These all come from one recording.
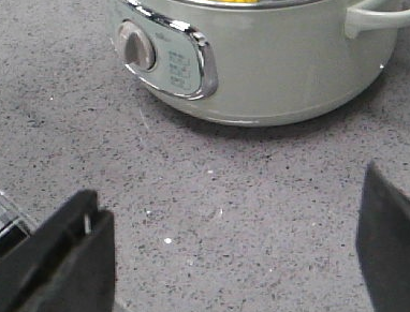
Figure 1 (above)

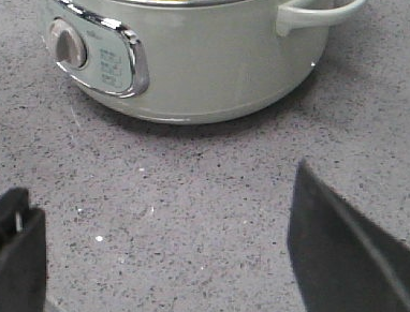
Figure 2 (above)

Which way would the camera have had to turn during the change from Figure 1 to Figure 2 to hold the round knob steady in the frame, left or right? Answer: left
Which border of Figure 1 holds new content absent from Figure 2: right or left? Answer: left
